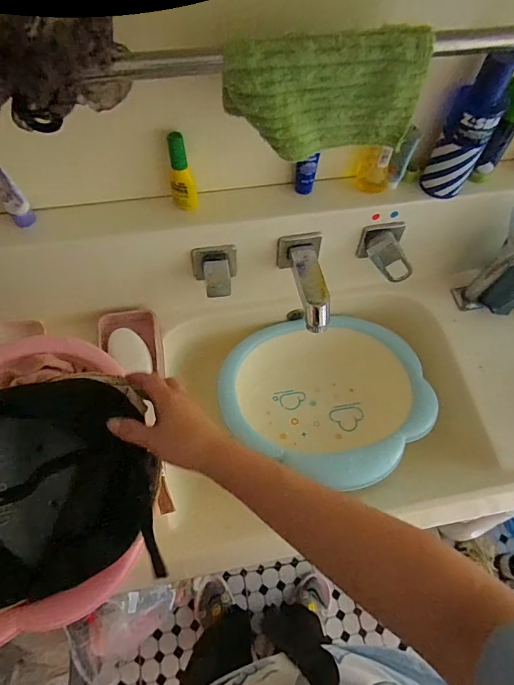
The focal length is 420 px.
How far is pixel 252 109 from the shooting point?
0.38m

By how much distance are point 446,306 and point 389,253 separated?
6.29 inches

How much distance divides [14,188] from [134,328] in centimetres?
23.7

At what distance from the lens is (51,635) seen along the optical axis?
3.410 ft

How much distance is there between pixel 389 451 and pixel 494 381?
0.22 meters

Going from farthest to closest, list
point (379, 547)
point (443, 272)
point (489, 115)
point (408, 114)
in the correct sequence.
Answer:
point (443, 272) → point (489, 115) → point (408, 114) → point (379, 547)

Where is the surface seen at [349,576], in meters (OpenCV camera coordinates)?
(0.068, 0.171, 0.310)

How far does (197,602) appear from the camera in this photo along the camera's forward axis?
3.821 ft

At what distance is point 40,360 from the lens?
51.5 centimetres

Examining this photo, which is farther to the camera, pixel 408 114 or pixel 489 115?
pixel 489 115

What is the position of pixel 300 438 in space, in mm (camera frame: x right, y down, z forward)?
(71, 157, 692)

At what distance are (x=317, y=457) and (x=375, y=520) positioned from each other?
262mm

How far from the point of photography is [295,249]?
584 millimetres

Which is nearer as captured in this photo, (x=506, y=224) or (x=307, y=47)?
(x=307, y=47)

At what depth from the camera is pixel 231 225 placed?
25.59 inches

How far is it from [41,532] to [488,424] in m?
0.58

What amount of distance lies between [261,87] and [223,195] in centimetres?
26.8

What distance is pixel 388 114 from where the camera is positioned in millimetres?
409

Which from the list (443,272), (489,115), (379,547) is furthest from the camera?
(443,272)

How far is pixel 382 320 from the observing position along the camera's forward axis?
708 millimetres

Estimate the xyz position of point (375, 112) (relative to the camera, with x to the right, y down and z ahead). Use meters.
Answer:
(0.113, -0.220, 0.406)

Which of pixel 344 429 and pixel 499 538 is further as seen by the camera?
pixel 499 538

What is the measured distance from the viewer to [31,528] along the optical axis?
404 millimetres
